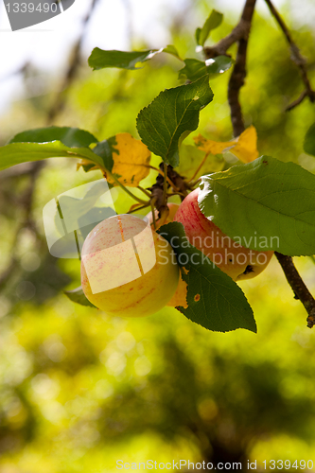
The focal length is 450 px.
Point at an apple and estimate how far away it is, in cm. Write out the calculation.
Pixel: (128, 268)
Edge pixels: (100, 222), (154, 311)
Size in pixels = √((154 - 100)² + (311 - 222)²) = 104 px
True size ≈ 5.9 cm
Depth = focal length × true size / size in pixels = 450 × 5.9 / 104 = 25.5 cm
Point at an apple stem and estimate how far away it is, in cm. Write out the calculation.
Pixel: (125, 188)
Edge pixels: (103, 171), (147, 205)
Size in pixels = √((147 - 103)² + (205 - 171)²) = 56 px
True size ≈ 3.7 cm
Depth = focal length × true size / size in pixels = 450 × 3.7 / 56 = 29.7 cm
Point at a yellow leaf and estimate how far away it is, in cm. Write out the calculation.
Pixel: (233, 146)
Edge pixels: (196, 145), (256, 146)
Size in pixels = √((256 - 196)² + (146 - 145)²) = 60 px
True size ≈ 4.4 cm
Depth = focal length × true size / size in pixels = 450 × 4.4 / 60 = 33.0 cm
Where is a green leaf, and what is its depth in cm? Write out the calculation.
Pixel: (208, 288)
Edge pixels: (165, 225), (253, 331)
Size in pixels = √((253 - 165)² + (331 - 225)²) = 138 px
True size ≈ 7.6 cm
Depth = focal length × true size / size in pixels = 450 × 7.6 / 138 = 24.8 cm
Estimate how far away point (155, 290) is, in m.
0.257
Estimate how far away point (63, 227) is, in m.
0.338
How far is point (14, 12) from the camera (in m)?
0.471
